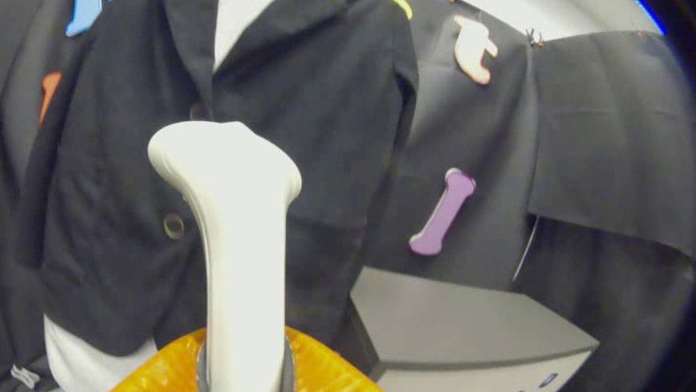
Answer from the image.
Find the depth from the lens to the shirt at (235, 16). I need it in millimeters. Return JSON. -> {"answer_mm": 283}
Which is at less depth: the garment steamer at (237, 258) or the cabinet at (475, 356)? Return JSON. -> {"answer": "garment steamer"}
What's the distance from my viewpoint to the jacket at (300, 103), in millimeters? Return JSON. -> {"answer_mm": 305}
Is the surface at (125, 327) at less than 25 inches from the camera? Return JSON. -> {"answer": true}
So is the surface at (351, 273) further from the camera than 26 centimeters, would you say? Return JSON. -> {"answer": true}
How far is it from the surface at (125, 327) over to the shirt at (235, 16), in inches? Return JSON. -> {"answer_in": 16.9}
